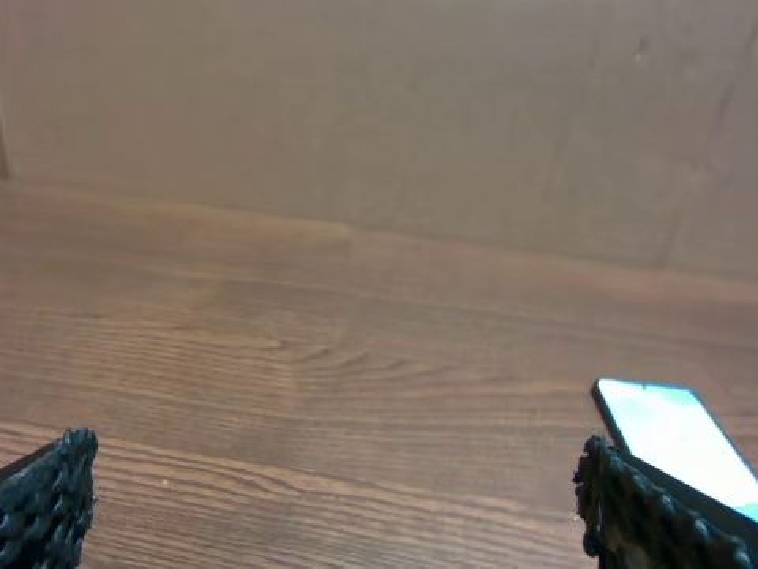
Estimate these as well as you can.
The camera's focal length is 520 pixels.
Q: What is the remaining forward travel for the fingers to reach the phone at [662, 425] (millimeters)? Reply in plain English.
A: Something like 200 millimeters.
Q: The phone at [662, 425] on the left side of the tool? Answer yes or no.
A: No
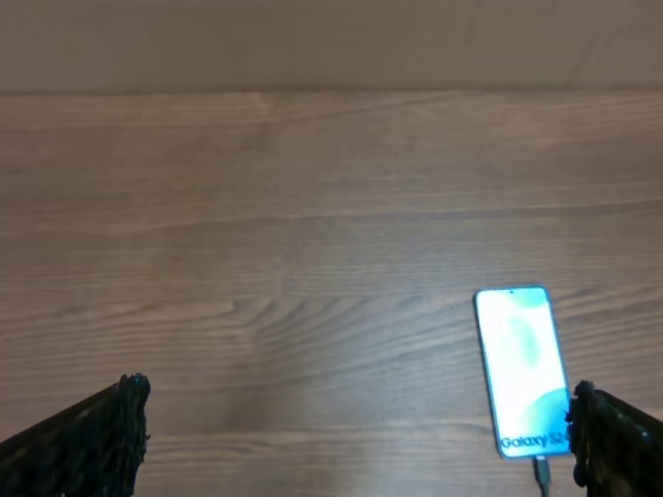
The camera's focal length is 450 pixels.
Q: What is the remaining forward travel for the fingers to reach the phone at [514, 309] (millimeters)? Reply in plain English.
A: Something like 307 millimeters.
Q: The phone at [514, 309] on the left side of the tool? Answer yes or no.
A: No
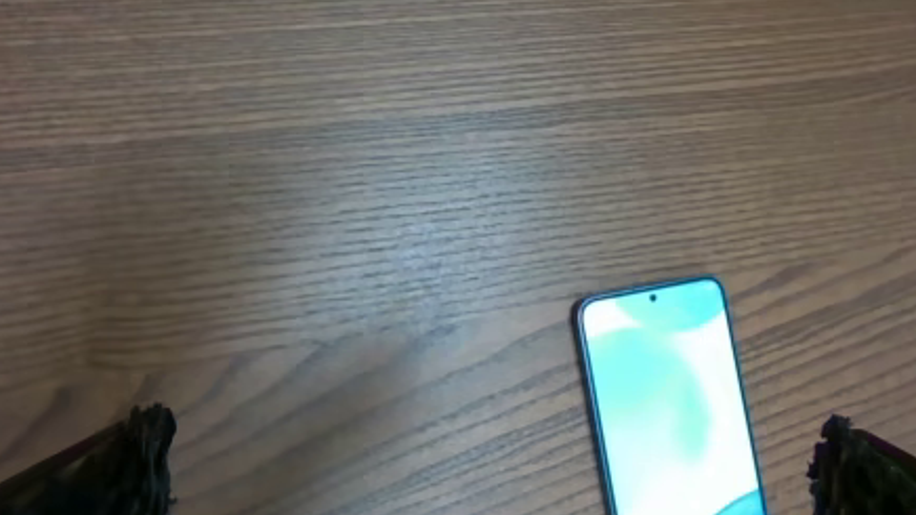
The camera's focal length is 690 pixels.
Q: What is the remaining forward travel for the fingers to reach the phone at [688, 509] (millimeters)? Reply in plain English.
A: Something like 146 millimeters.
Q: The phone at [688, 509] on the left side of the tool? Answer yes or no.
A: No
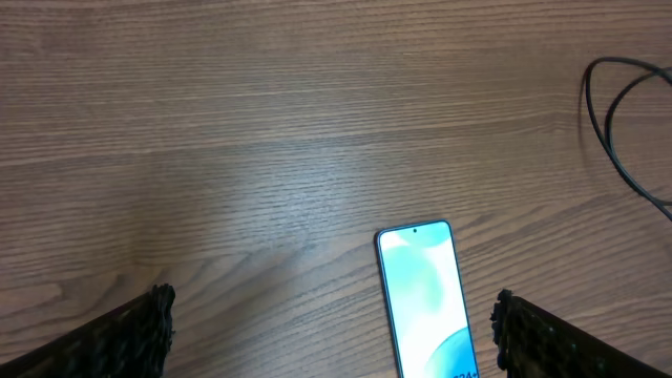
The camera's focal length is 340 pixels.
Q: What is the remaining forward travel for the fingers to reach the phone at [431, 330] (millimeters)? Reply in plain English.
A: Something like 149 millimeters.
Q: The phone at [431, 330] on the left side of the tool? Answer yes or no.
A: No
